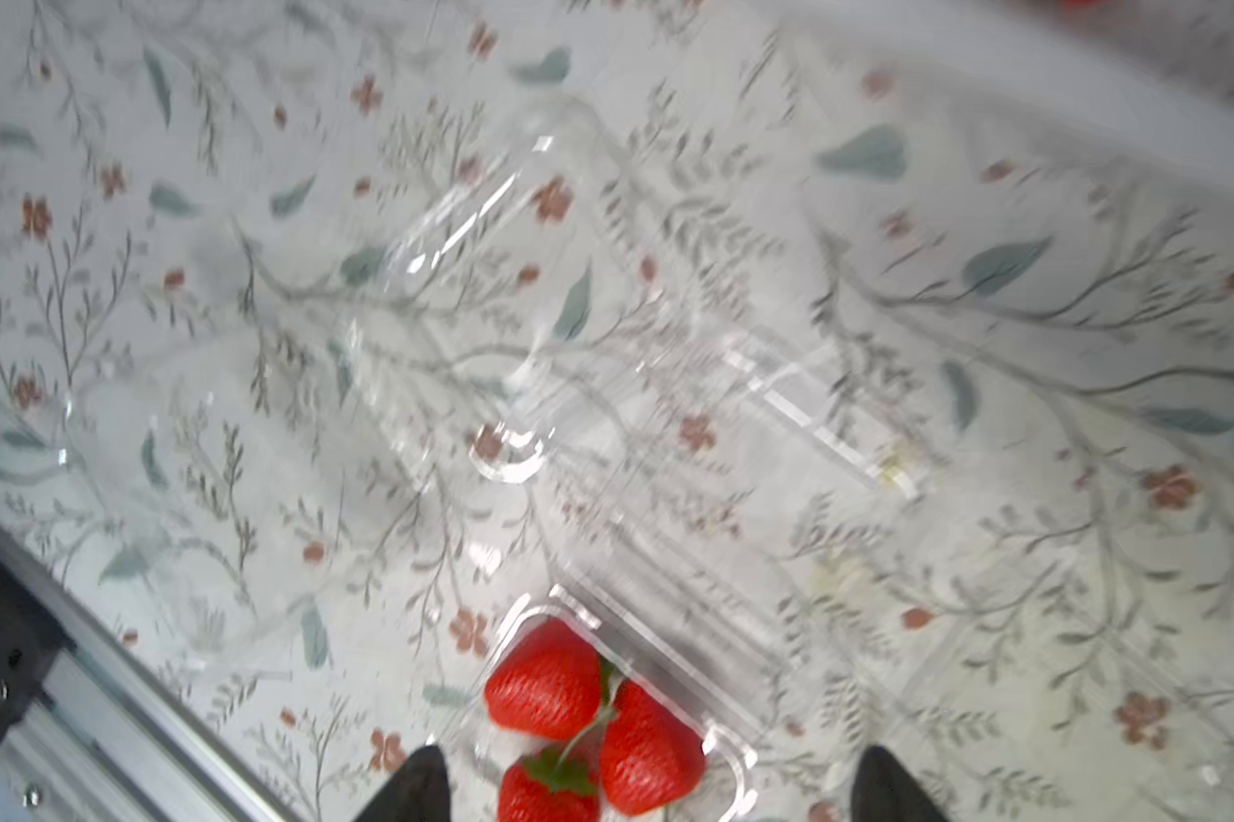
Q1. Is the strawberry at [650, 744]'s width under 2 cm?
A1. no

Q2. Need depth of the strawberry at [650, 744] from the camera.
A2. Its depth is about 22.3 cm.

